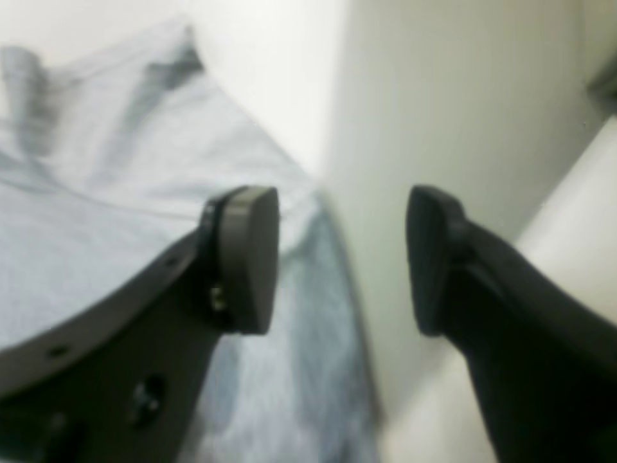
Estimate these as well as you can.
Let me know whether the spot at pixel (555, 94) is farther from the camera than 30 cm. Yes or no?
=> no
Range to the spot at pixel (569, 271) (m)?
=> 0.193
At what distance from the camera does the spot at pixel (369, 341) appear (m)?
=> 0.197
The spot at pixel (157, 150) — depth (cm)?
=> 24.6
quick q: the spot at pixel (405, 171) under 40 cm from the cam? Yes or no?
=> yes
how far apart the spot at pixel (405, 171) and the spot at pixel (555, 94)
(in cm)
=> 11.6
